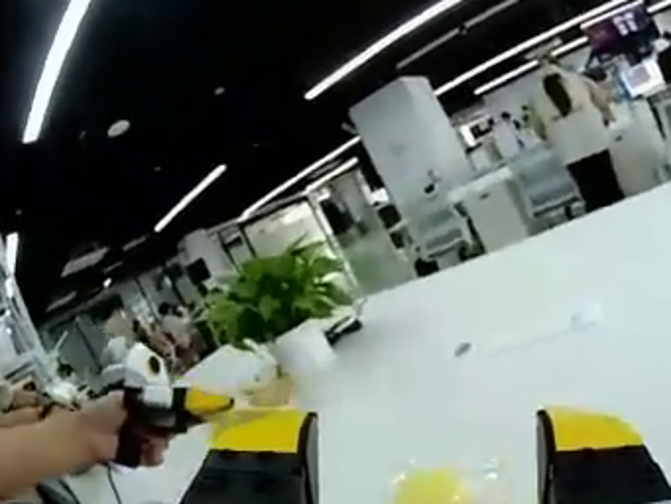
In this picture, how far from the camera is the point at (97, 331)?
17.7 ft
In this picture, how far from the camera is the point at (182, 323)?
18.4 ft
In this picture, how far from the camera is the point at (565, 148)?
7.8 ft
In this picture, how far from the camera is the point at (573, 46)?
15.1 ft
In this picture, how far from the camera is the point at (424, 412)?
1.9 ft
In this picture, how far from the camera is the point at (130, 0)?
6.4 ft
